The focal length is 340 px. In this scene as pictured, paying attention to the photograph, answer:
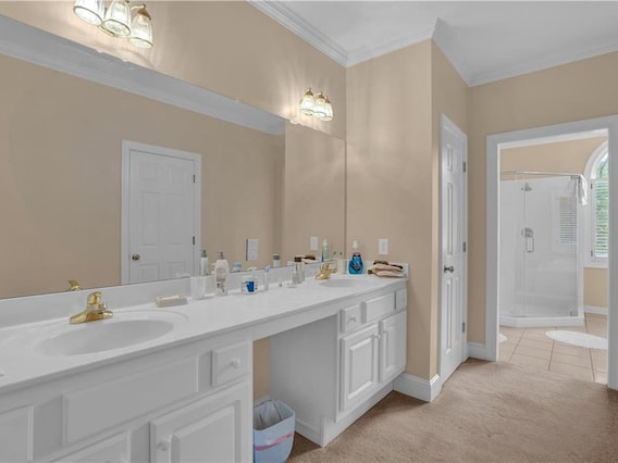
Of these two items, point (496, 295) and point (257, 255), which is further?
point (496, 295)

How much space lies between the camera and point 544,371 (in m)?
2.91

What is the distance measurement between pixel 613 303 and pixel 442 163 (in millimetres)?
1622

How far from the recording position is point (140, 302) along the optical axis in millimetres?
1521

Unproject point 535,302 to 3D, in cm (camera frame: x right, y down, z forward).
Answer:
(285, 90, 440)

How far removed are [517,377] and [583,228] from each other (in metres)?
2.96

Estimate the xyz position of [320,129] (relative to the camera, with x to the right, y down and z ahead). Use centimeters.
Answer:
(8, -78, 260)

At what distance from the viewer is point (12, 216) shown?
1.17m

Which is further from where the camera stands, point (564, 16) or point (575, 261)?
point (575, 261)

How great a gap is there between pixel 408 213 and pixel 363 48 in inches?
53.4

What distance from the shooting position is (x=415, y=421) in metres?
2.14

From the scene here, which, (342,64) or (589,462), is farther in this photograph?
(342,64)

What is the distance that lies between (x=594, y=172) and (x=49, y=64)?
5.90 meters

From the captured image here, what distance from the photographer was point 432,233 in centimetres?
240

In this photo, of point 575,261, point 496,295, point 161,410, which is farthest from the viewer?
point 575,261

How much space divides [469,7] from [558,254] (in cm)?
354

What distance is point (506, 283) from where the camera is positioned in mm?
4482

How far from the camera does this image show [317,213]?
2587 millimetres

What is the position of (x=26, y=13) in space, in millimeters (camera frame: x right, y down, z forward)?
(-1045, -806, 1206)

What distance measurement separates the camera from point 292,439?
1.74 m

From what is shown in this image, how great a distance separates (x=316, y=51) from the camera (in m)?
2.55

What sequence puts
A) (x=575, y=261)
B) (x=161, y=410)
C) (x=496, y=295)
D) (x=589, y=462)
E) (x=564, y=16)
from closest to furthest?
1. (x=161, y=410)
2. (x=589, y=462)
3. (x=564, y=16)
4. (x=496, y=295)
5. (x=575, y=261)

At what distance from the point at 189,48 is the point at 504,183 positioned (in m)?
4.37
